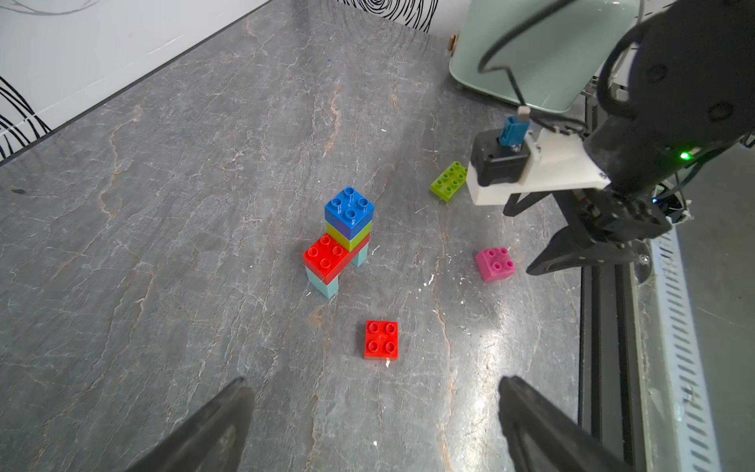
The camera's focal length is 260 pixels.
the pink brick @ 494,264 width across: 3.8 centimeters.
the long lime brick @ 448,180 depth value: 37.7 centimeters.
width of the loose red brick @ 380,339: 3.2 centimeters.
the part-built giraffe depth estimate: 24.6 centimeters.
